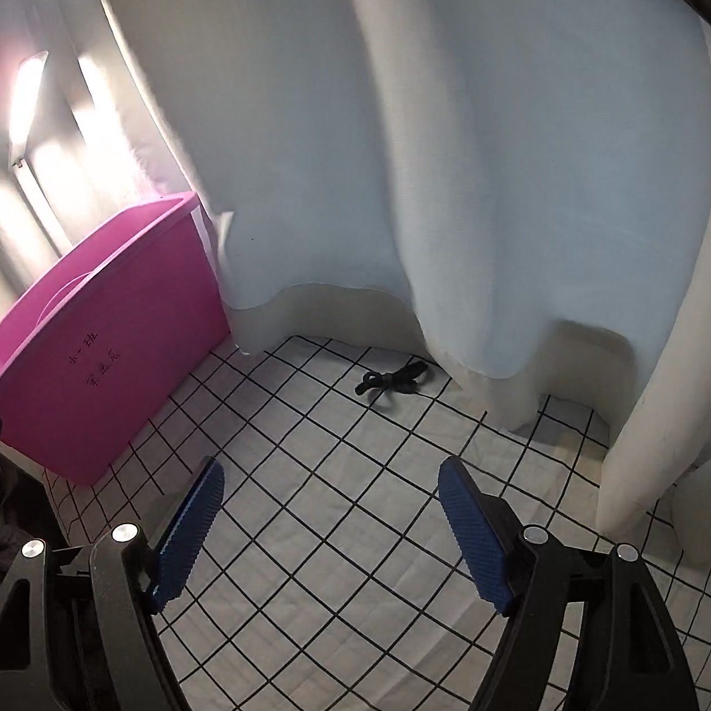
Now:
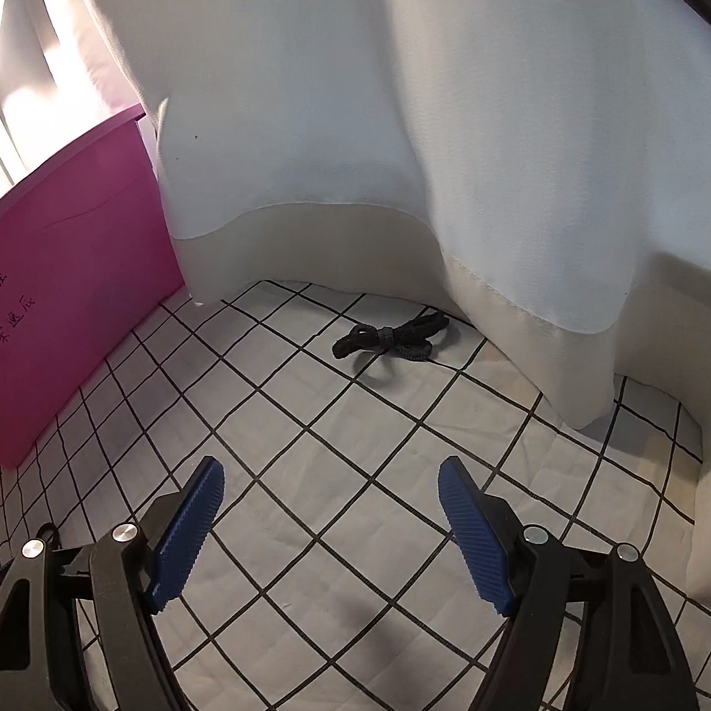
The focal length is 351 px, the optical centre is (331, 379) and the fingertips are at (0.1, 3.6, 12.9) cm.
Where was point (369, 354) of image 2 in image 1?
[377, 390]
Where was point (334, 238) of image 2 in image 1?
[348, 309]
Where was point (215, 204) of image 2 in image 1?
[263, 284]
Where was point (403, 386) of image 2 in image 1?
[399, 410]
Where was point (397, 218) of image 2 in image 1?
[390, 300]
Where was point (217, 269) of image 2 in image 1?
[261, 329]
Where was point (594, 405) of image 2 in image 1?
[520, 416]
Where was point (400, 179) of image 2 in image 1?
[392, 274]
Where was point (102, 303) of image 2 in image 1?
[170, 353]
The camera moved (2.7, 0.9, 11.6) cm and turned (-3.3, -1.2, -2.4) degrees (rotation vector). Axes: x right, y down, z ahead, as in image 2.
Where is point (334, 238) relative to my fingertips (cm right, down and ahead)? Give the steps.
Match in image 1: (348, 309)
Lens distortion: too large to triangulate
Depth by eye ~ 23.1 cm
Right of the camera ~ 0.3 cm
Down from the camera ~ -9.9 cm
Offset = (right, down, depth) - fingertips = (0.3, -9.9, 23.1) - (0.1, 3.6, 12.9) = (0.2, -13.5, 10.2) cm
Between the fingers? no
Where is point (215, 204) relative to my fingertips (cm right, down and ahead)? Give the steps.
Match in image 1: (263, 284)
Lens distortion: too large to triangulate
Depth by eye ~ 22.4 cm
Right of the camera ~ -8.5 cm
Down from the camera ~ -12.9 cm
Offset = (right, down, depth) - fingertips = (-8.5, -12.9, 22.4) - (0.1, 3.6, 12.9) = (-8.6, -16.5, 9.5) cm
Between the fingers? no
